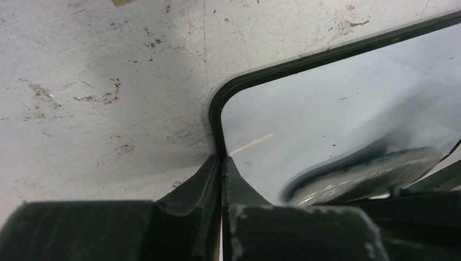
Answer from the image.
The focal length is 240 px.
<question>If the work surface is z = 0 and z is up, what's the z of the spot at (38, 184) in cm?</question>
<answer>0.0 centimeters.</answer>
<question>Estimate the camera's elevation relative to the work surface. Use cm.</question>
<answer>10.0 centimeters.</answer>
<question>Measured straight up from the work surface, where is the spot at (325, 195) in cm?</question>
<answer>1.6 centimeters.</answer>
